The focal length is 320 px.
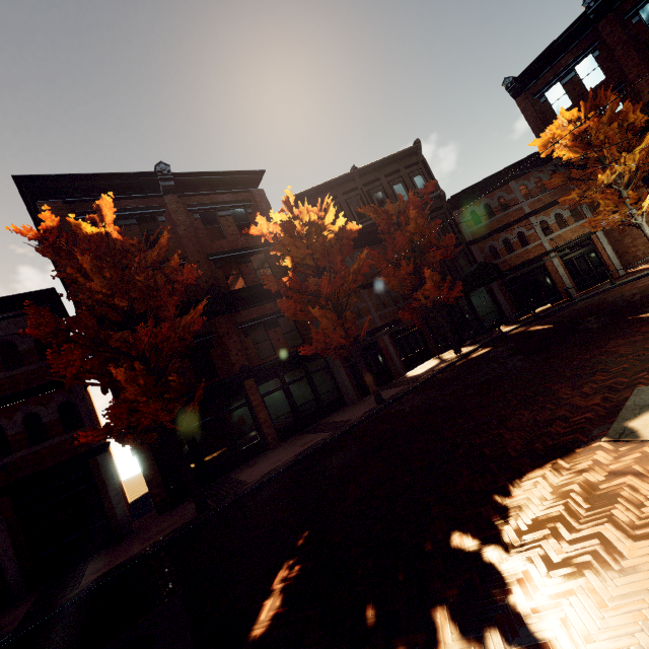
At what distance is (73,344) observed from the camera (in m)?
10.6

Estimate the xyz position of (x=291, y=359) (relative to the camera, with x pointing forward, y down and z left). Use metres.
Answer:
(17.23, 1.86, 1.75)

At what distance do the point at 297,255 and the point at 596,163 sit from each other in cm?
1827

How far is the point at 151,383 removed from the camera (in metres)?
9.84

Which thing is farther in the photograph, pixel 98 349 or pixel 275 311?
pixel 275 311

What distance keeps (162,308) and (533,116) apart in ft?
88.4

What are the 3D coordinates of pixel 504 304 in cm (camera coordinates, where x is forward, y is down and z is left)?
(2219, -135, -1231)

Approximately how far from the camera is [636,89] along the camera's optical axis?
732 inches

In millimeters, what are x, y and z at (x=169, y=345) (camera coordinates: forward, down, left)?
(10570, 677, 5037)

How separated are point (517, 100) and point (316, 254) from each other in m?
20.9

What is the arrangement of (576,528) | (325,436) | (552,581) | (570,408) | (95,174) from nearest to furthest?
(552,581) < (576,528) < (570,408) < (325,436) < (95,174)

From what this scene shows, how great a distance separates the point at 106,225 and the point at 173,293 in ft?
9.54

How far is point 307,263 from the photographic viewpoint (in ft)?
48.1

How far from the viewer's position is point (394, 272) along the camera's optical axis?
1864cm

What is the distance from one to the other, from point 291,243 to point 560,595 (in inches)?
512

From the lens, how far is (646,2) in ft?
57.1

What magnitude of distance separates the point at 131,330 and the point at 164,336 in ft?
7.56

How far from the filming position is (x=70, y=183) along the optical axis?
14547 mm

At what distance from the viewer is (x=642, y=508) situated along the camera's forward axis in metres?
3.53

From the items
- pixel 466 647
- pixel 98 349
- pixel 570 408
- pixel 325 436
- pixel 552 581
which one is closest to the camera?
pixel 466 647

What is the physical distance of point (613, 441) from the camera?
486 cm

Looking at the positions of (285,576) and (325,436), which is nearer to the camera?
(285,576)

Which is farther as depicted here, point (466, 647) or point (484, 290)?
point (484, 290)
